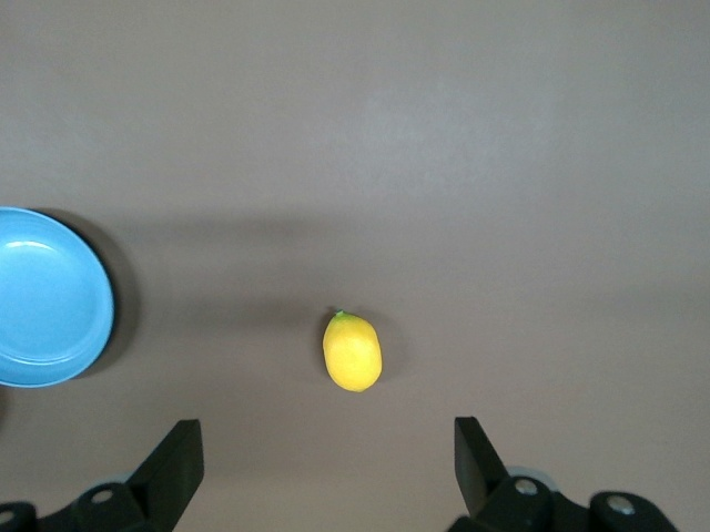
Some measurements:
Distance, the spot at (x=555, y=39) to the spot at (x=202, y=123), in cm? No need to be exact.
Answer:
37 cm
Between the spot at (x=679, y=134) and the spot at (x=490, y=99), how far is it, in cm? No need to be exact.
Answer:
21 cm
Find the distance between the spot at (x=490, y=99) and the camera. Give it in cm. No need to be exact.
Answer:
45 cm
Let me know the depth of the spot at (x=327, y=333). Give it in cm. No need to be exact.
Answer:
46 cm
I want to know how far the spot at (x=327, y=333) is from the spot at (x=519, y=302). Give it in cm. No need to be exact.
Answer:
22 cm
